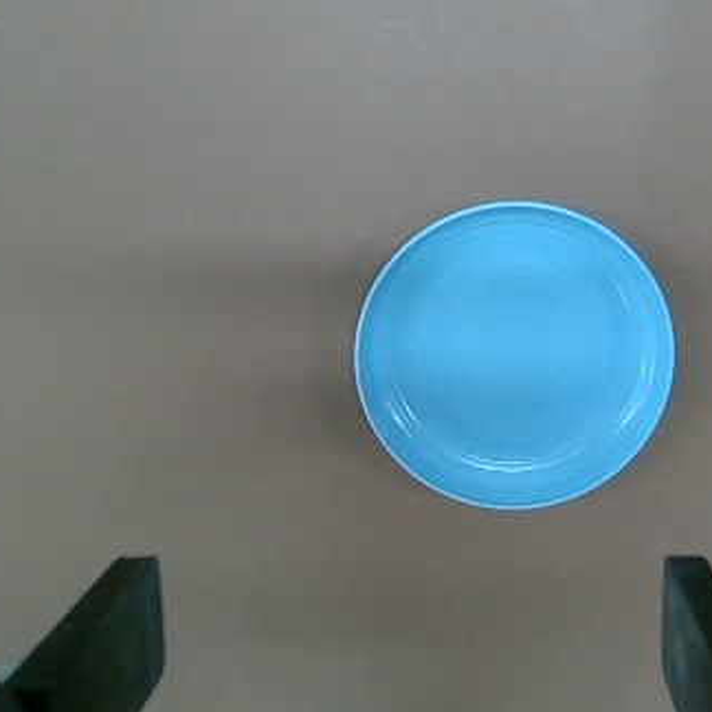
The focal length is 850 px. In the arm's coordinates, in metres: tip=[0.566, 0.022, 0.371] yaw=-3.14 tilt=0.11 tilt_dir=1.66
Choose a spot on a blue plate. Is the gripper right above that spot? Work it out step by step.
Blue plate: pixel (513, 343)
Going straight down, the gripper lands at: (445, 236)
Gap right in the image ≈ 0.041 m
Gap up in the image ≈ -0.071 m
Image right, in the arm's axes = (cos(yaw), sin(yaw)) = (cos(-3.14), sin(-3.14)) = (-1.000, -0.002)
Image up, in the arm's axes = (-sin(yaw), cos(yaw)) = (0.002, -1.000)
Move = gap right × image right + gap up × image up = 0.041 × (-1.000, -0.002) + (-0.071) × (0.002, -1.000) = (-0.041, 0.071) m
Goal = tip + move = (0.566, 0.022) + (-0.041, 0.071) = (0.525, 0.093) m
Distance to move = √((-0.041)² + 0.071²) = 0.082 m
Lined up (within 0.02 m)? 0.082 ≥ 0.02, so no
